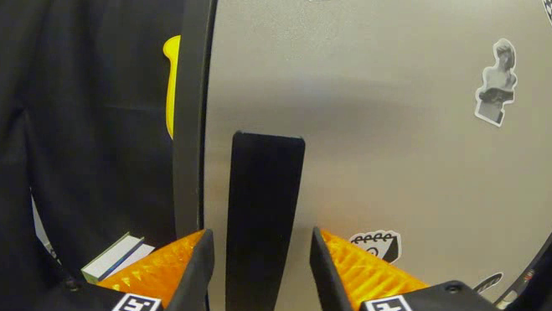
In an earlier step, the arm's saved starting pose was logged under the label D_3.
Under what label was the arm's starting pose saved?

The starting pose was saved under the label D_3.

How far away from the viewer does the grey cabinet door near (398, 163) sit? (in cm) Format: JSON

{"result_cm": 15}

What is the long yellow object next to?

The yellow object is next to the dark vertical edge of the large grey panel.

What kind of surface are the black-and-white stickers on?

They are on a smooth, grey, metallic-looking surface.

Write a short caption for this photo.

Gripper facing a grey door with a dark handle

nearer the camera? the spot at pixel (86, 231) or the spot at pixel (436, 217)
Format: JSON

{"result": "spot at pixel (436, 217)"}

